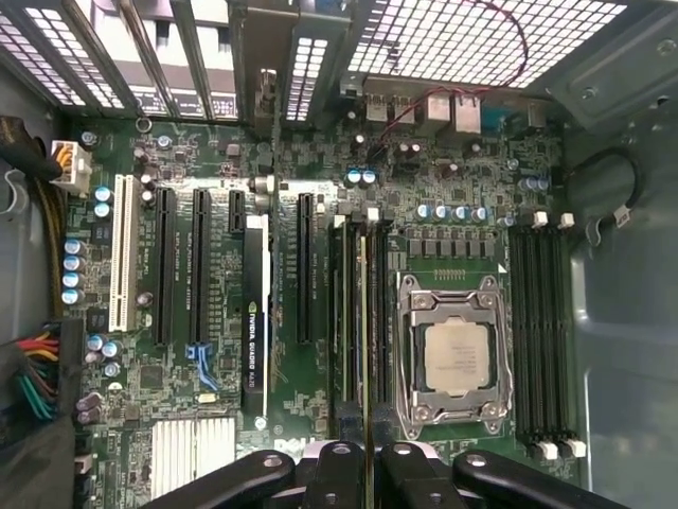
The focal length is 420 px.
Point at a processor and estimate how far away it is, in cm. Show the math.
Location: (458, 357)
Opposite edges: (457, 318), (457, 396)
Apparent size = 396 - 318 = 78 px
Real size ≈ 4.8 cm
Distance from the camera = focal length × real size / apparent size = 420 × 4.8 / 78 = 25.8 cm
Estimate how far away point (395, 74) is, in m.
0.238
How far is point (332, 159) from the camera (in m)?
0.267
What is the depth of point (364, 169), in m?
0.270
